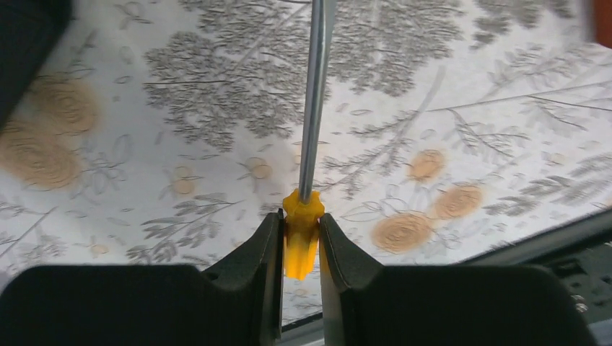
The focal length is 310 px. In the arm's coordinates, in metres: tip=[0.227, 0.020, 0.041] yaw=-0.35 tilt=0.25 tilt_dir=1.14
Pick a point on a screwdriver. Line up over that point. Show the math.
Screwdriver: pixel (302, 205)
Spot straight below the gripper: (302, 215)
Error right in the image ≈ 0.000 m
Error up in the image ≈ 0.013 m
Image right, in the arm's axes = (cos(yaw), sin(yaw)) = (cos(-0.35), sin(-0.35)) = (0.939, -0.343)
Image up, in the arm's axes = (-sin(yaw), cos(yaw)) = (0.343, 0.939)
Move = error right × image right + error up × image up = 0.000 × (0.939, -0.343) + 0.013 × (0.343, 0.939) = (0.004, 0.012) m
Target = tip + move = (0.227, 0.020) + (0.004, 0.012) = (0.231, 0.032) m
Distance to move = √(0.004² + 0.012²) = 0.013 m
Lined up to begin with (within 0.02 m)? 0.013 < 0.02, so yes
